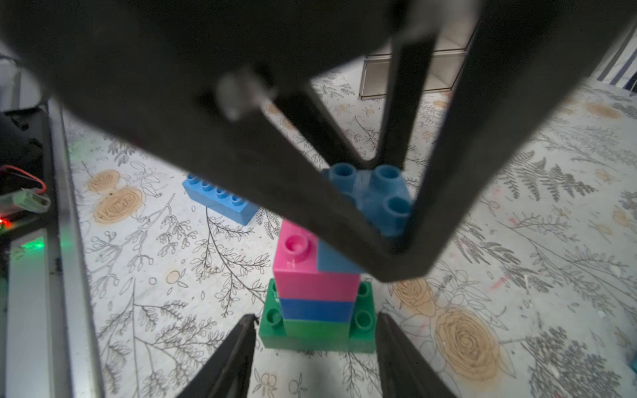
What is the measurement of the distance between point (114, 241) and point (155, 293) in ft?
0.207

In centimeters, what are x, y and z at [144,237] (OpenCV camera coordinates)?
(-13.9, 2.9, 18.2)

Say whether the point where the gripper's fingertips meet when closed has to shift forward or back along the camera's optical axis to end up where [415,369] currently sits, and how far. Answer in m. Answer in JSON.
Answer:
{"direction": "back", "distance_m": 0.030}

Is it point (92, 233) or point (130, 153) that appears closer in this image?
point (92, 233)

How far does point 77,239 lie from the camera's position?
180mm

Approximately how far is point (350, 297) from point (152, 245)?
16.9cm

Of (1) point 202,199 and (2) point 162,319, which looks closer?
(2) point 162,319

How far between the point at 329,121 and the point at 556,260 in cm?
22.1

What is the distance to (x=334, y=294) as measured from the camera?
8.7 cm

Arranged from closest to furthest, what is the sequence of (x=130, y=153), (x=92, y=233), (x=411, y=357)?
(x=411, y=357) → (x=92, y=233) → (x=130, y=153)

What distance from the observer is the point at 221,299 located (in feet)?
0.504

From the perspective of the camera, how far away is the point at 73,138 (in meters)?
0.259

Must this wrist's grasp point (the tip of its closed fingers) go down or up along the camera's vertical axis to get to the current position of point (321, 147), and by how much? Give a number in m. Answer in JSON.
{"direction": "up", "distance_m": 0.069}

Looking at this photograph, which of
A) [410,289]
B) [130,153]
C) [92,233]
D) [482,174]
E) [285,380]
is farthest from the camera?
[130,153]

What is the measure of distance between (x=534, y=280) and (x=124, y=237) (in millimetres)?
319

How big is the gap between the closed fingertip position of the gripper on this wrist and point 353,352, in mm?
55

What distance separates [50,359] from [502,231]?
329 mm

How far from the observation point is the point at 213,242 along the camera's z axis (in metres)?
0.181

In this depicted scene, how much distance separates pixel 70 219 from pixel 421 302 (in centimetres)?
29.0

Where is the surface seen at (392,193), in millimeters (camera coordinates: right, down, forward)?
(25, -2, 71)

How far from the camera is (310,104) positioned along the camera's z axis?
77mm

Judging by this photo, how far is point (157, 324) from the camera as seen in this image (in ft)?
0.472

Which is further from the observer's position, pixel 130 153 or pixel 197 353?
pixel 130 153

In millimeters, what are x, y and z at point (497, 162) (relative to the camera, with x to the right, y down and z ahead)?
(29, -5, 36)

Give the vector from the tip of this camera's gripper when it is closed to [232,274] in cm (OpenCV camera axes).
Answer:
(-6.2, 0.1, 6.9)

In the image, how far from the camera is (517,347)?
139mm

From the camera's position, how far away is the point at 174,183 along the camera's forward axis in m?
0.218
